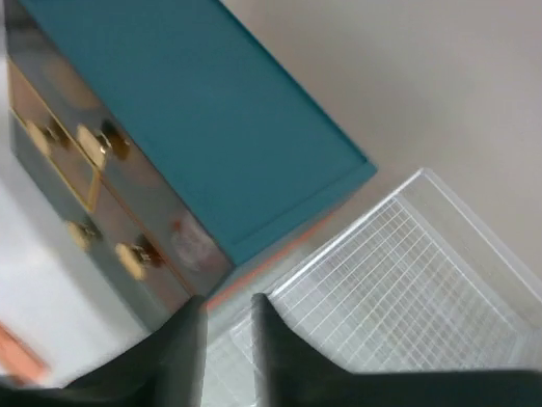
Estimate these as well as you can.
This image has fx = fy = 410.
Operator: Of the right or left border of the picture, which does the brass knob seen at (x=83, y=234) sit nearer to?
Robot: left
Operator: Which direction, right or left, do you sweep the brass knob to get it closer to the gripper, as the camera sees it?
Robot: right
